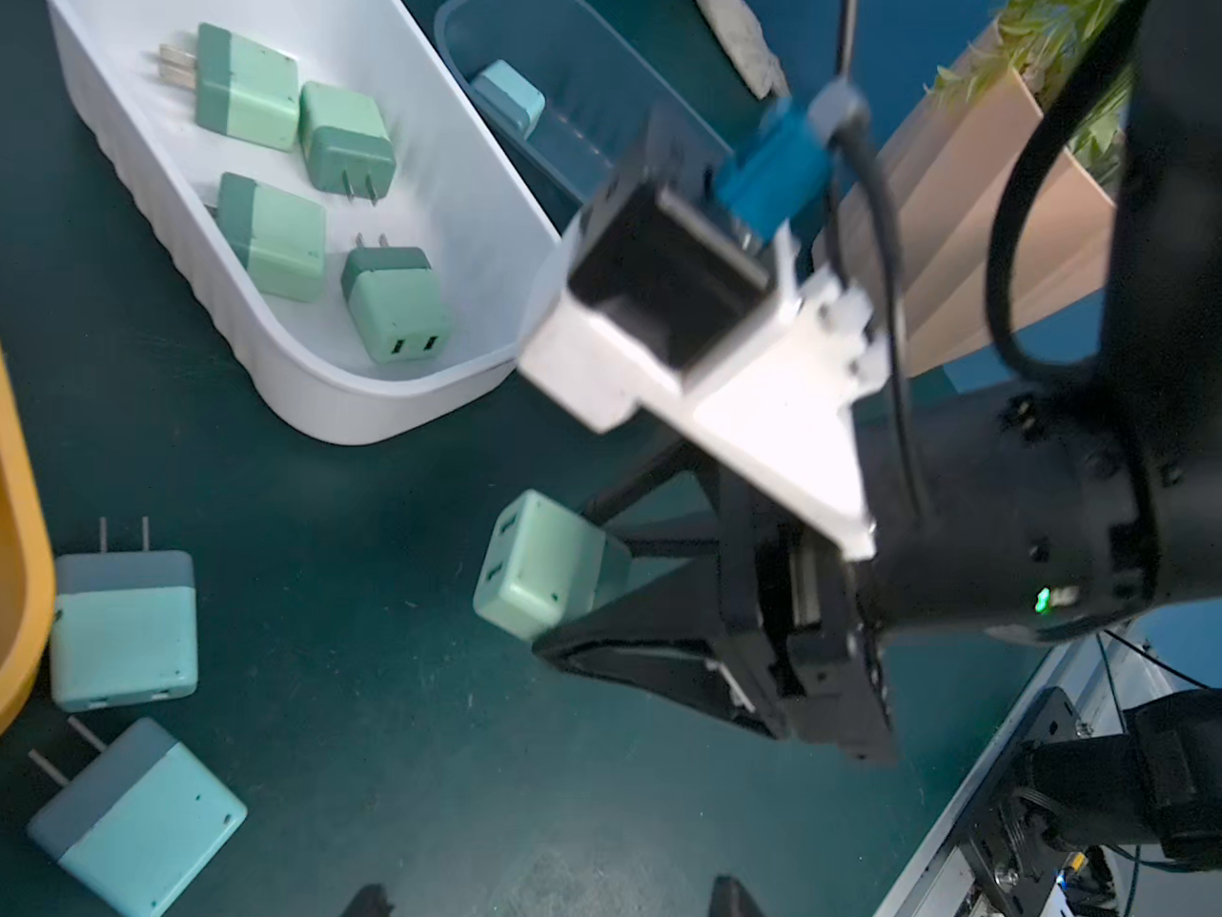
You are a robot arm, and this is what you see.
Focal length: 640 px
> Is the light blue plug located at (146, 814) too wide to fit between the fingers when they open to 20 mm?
yes
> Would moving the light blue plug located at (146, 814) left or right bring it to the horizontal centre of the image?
right
